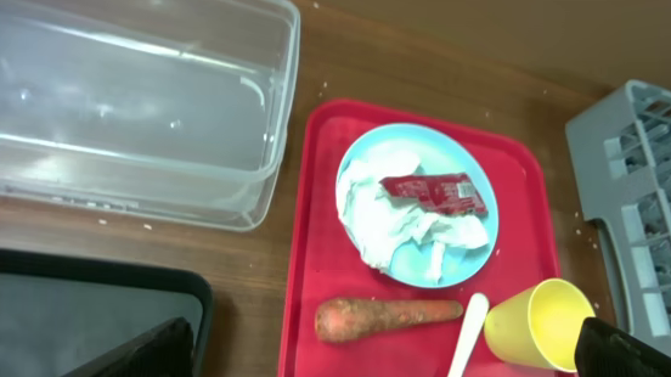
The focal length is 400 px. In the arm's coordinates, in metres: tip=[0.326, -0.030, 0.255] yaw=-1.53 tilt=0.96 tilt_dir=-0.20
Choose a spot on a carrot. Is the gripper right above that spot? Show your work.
Carrot: pixel (351, 319)
Spot straight below the gripper: (280, 374)
Gap right in the picture ~ 0.050 m
Gap up in the picture ~ 0.043 m
Picture right, in the arm's axes = (cos(yaw), sin(yaw)) = (cos(-1.53), sin(-1.53)) = (0.041, -0.999)
Picture up, in the arm's axes = (-sin(yaw), cos(yaw)) = (0.999, 0.041)
Move = gap right * picture right + gap up * picture up = 0.050 * (0.041, -0.999) + 0.043 * (0.999, 0.041) = (0.045, -0.048) m
Target = tip + move = (0.326, -0.030) + (0.045, -0.048) = (0.371, -0.078) m
Length of the move = sqrt(0.045**2 + (-0.048)**2) = 0.066 m
Lined up (within 0.02 m)? 0.066 >= 0.02, so no
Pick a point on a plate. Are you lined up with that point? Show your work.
Plate: pixel (445, 158)
Spot straight below the gripper: (280, 374)
Gap right in the picture ~ 0.159 m
Gap up in the picture ~ 0.236 m
Picture right, in the arm's axes = (cos(yaw), sin(yaw)) = (cos(-1.53), sin(-1.53)) = (0.041, -0.999)
Picture up, in the arm's axes = (-sin(yaw), cos(yaw)) = (0.999, 0.041)
Move = gap right * picture right + gap up * picture up = 0.159 * (0.041, -0.999) + 0.236 * (0.999, 0.041) = (0.242, -0.149) m
Target = tip + move = (0.326, -0.030) + (0.242, -0.149) = (0.568, -0.179) m
Length of the move = sqrt(0.242**2 + (-0.149)**2) = 0.284 m
Lined up (within 0.02 m)? 0.284 >= 0.02, so no
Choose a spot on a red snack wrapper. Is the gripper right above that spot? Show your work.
Red snack wrapper: pixel (445, 192)
Spot straight below the gripper: (280, 374)
Gap right in the picture ~ 0.142 m
Gap up in the picture ~ 0.176 m
Picture right, in the arm's axes = (cos(yaw), sin(yaw)) = (cos(-1.53), sin(-1.53)) = (0.041, -0.999)
Picture up, in the arm's axes = (-sin(yaw), cos(yaw)) = (0.999, 0.041)
Move = gap right * picture right + gap up * picture up = 0.142 * (0.041, -0.999) + 0.176 * (0.999, 0.041) = (0.182, -0.135) m
Target = tip + move = (0.326, -0.030) + (0.182, -0.135) = (0.508, -0.165) m
Length of the move = sqrt(0.182**2 + (-0.135)**2) = 0.227 m
Lined up (within 0.02 m)? 0.227 >= 0.02, so no
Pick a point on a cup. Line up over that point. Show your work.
Cup: pixel (553, 302)
Spot straight below the gripper: (280, 374)
Gap right in the picture ~ 0.238 m
Gap up in the picture ~ 0.066 m
Picture right, in the arm's axes = (cos(yaw), sin(yaw)) = (cos(-1.53), sin(-1.53)) = (0.041, -0.999)
Picture up, in the arm's axes = (-sin(yaw), cos(yaw)) = (0.999, 0.041)
Move = gap right * picture right + gap up * picture up = 0.238 * (0.041, -0.999) + 0.066 * (0.999, 0.041) = (0.076, -0.235) m
Target = tip + move = (0.326, -0.030) + (0.076, -0.235) = (0.402, -0.265) m
Length of the move = sqrt(0.076**2 + (-0.235)**2) = 0.247 m
Lined up already (within 0.02 m)? 0.247 >= 0.02, so no
